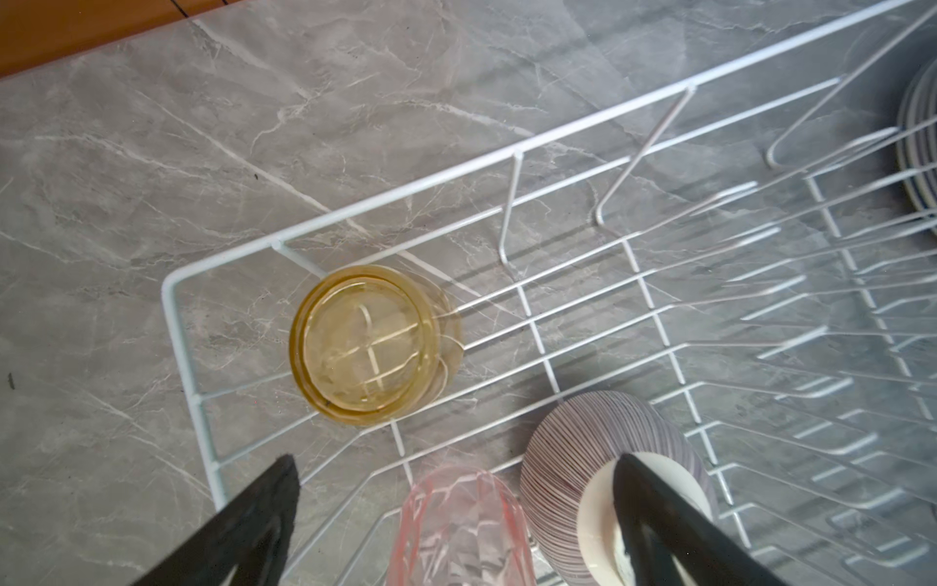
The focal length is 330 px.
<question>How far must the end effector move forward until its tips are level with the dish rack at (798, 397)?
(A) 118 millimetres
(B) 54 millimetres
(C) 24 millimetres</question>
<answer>(A)</answer>
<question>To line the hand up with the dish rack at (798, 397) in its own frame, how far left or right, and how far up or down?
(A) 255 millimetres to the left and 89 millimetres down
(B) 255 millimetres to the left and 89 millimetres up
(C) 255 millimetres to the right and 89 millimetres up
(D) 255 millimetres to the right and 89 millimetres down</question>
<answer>(D)</answer>
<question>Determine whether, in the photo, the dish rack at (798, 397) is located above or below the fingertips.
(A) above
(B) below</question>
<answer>(A)</answer>
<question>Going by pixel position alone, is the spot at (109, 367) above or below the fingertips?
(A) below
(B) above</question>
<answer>(B)</answer>
